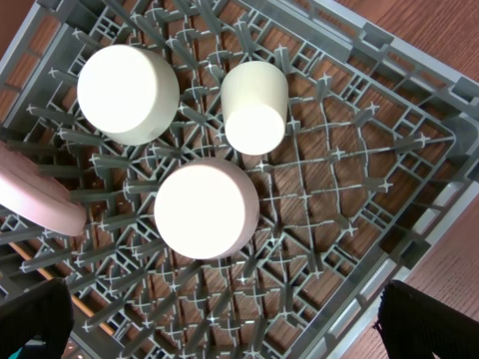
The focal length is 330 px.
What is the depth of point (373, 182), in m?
0.34
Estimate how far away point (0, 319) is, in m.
0.07
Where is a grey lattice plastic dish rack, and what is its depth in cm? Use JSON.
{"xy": [397, 200], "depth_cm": 37.2}
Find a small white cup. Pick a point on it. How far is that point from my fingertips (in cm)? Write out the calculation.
Where the fingertips would meet: at (224, 297), depth: about 9.5 cm
Small white cup: at (129, 84), depth: about 35.4 cm
Ahead = object depth - fingertip depth = 35.4 - 9.5 = 25.9 cm
Right of the fingertips: about -10.5 cm
Down from the fingertips: about -13.8 cm
Total distance = sqrt(ahead^2 + right^2 + down^2) = sqrt(25.9^2 + (-10.5)^2 + (-13.8)^2) = 31.2 cm
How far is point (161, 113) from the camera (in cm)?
37.1
